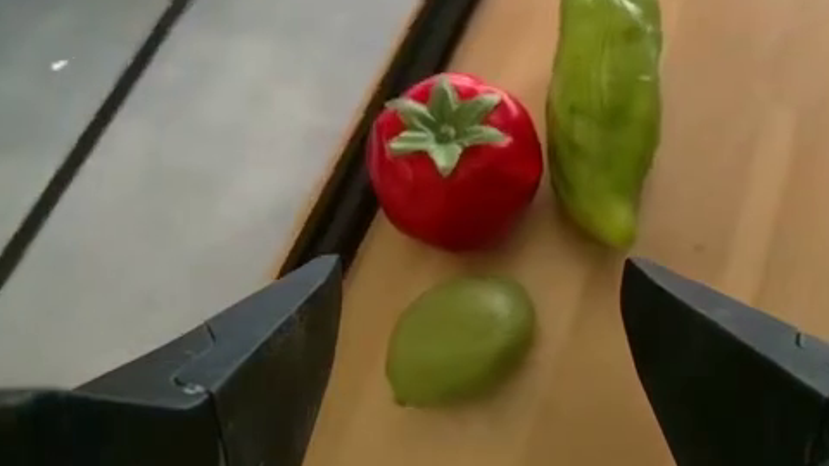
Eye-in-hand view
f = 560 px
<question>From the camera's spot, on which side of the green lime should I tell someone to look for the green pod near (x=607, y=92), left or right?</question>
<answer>right</answer>
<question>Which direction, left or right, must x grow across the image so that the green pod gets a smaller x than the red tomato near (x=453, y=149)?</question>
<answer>left</answer>
